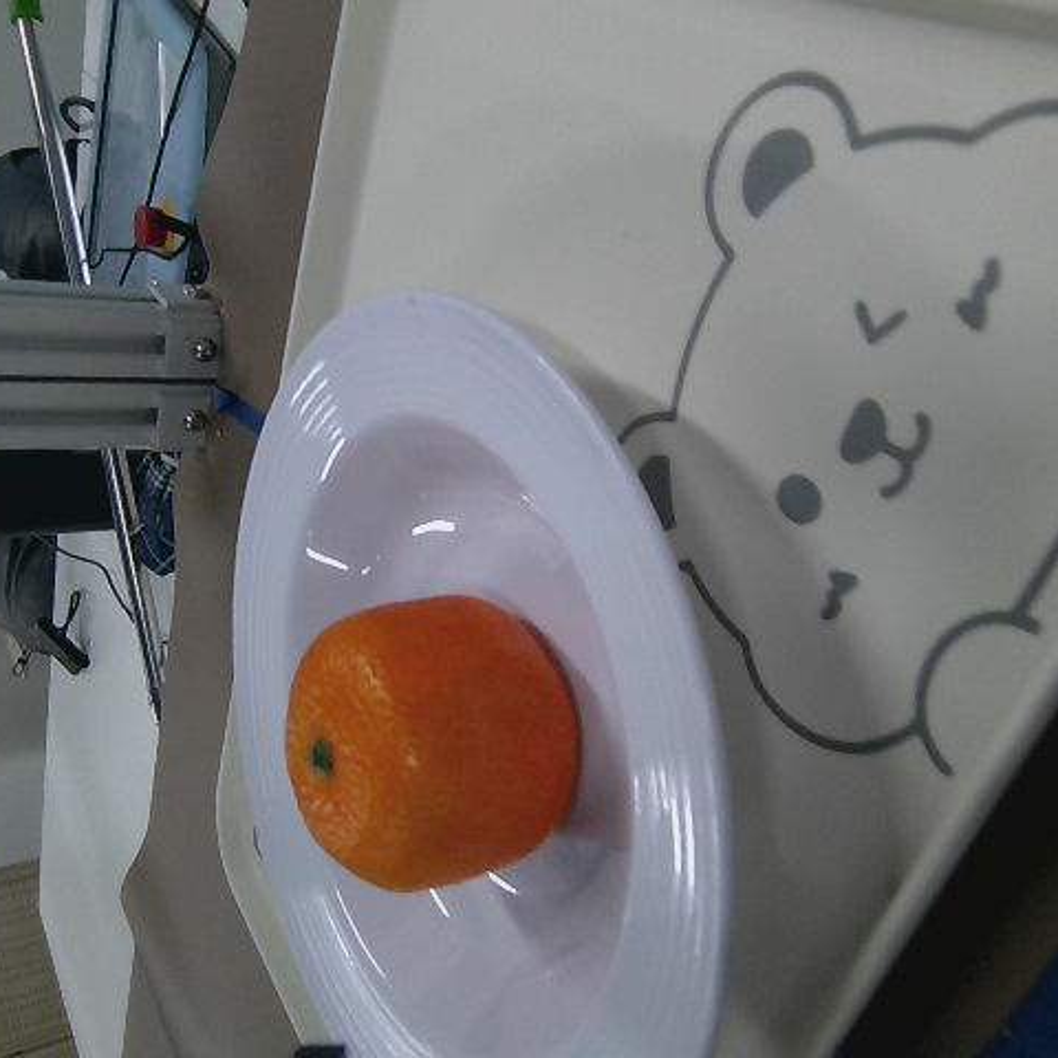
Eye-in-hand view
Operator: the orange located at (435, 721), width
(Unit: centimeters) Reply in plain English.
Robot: The physical width of the orange located at (435, 721) comes out to 6.9 cm.
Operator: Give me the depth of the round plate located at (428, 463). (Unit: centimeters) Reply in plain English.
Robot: In this image, the depth of the round plate located at (428, 463) is roughly 26.5 cm.
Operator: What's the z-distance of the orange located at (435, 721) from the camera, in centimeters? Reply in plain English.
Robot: The estimated depth of the orange located at (435, 721) from the camera is 22.4 cm.
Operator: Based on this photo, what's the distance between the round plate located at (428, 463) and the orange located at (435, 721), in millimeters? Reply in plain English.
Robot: The distance of the round plate located at (428, 463) from the orange located at (435, 721) is about 72 mm.
